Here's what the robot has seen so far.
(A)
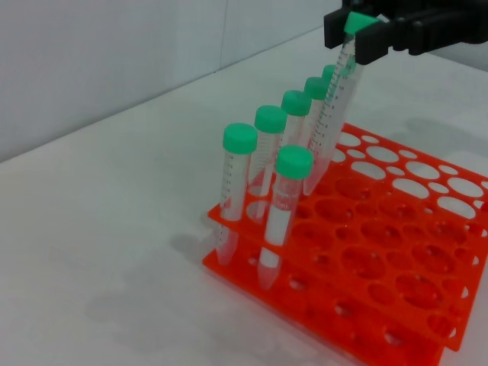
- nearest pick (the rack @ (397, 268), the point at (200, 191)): the rack @ (397, 268)
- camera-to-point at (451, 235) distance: 35 centimeters
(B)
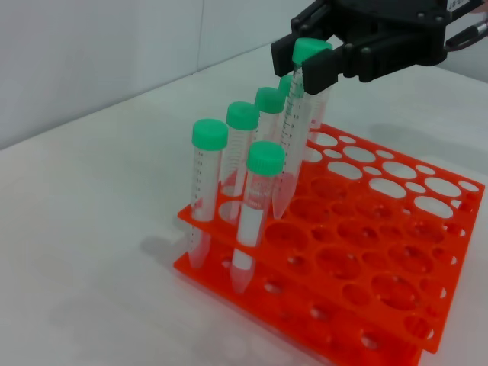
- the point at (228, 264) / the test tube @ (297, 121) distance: 12 centimeters
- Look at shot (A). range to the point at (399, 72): 74 centimeters
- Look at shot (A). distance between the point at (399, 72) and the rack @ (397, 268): 52 centimeters
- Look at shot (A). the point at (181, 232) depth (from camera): 37 centimeters
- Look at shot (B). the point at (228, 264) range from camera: 33 centimeters
